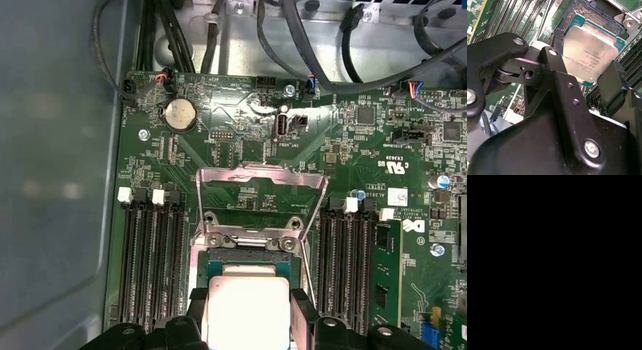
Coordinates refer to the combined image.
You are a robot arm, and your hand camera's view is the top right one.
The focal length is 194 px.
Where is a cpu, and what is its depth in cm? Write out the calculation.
Pixel: (590, 53)
Edge pixels: (564, 36), (609, 64)
Size in the image = √((609 − 564)² + (64 − 36)²) = 53 px
Real size ≈ 4.2 cm
Depth = focal length × real size / size in the image = 194 × 4.2 / 53 = 15.4 cm
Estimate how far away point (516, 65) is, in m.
0.100
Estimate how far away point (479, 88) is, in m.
0.066
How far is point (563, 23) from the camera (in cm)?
16.4
